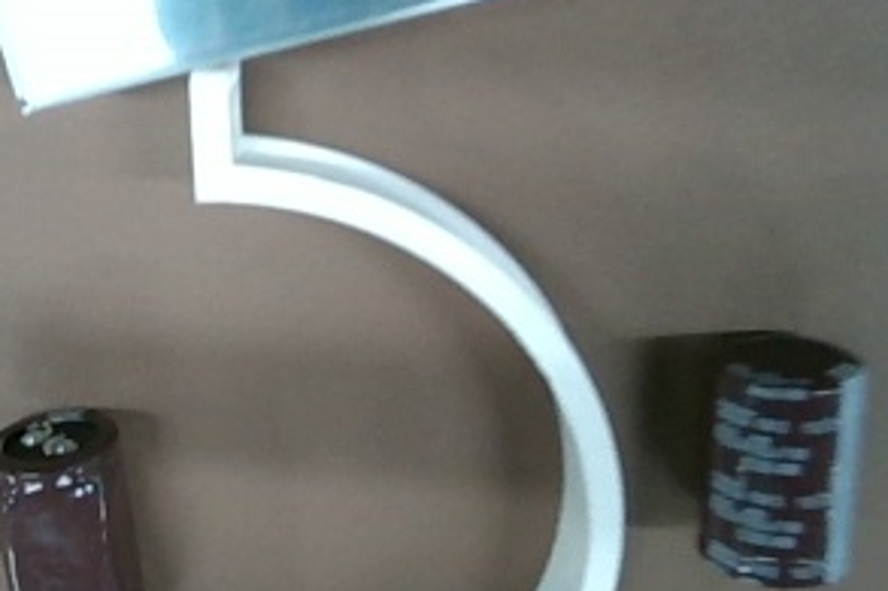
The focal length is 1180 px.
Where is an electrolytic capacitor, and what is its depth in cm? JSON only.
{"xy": [71, 562], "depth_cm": 25.0}
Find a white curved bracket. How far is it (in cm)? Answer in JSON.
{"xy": [580, 419], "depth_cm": 23.6}
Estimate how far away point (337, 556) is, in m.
0.28
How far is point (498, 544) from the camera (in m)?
0.27
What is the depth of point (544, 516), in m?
0.27
